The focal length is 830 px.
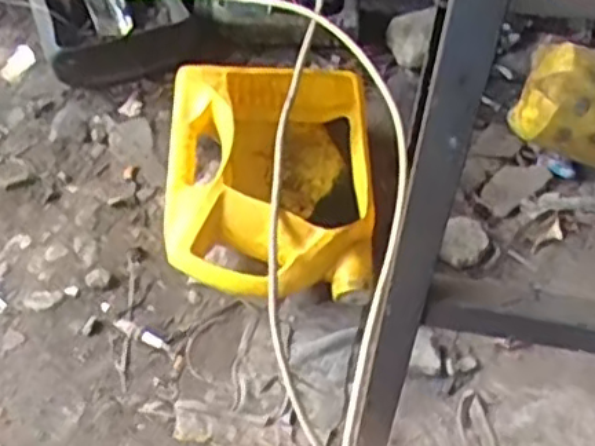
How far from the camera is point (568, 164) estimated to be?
1040mm

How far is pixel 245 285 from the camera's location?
2.860ft

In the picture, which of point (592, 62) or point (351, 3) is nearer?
point (592, 62)

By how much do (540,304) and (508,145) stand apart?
0.498m

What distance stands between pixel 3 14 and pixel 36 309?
19.50 inches

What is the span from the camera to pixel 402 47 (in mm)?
1148

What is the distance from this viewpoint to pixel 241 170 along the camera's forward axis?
104.2 centimetres

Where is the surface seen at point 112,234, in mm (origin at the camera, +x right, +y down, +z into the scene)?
(-218, 14, 989)

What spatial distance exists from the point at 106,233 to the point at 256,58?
0.329 meters

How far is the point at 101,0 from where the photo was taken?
1.177m

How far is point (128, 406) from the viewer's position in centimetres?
85.7

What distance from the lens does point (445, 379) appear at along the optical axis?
0.862m

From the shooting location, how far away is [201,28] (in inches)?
44.78

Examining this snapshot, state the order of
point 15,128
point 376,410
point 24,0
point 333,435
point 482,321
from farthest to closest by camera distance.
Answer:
point 24,0 → point 15,128 → point 333,435 → point 376,410 → point 482,321

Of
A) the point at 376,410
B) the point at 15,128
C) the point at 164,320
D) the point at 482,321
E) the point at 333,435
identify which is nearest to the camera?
the point at 482,321

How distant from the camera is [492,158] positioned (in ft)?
3.431

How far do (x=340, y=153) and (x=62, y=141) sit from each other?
356 mm

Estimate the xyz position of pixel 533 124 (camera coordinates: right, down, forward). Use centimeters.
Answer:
(28.3, -11.8, 98.7)

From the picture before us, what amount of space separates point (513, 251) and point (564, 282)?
74mm

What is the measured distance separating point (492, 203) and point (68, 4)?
644 mm

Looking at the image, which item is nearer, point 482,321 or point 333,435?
point 482,321

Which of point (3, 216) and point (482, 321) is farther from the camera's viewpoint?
point (3, 216)

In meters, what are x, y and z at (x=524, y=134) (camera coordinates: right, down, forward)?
(0.279, -0.110, 1.015)
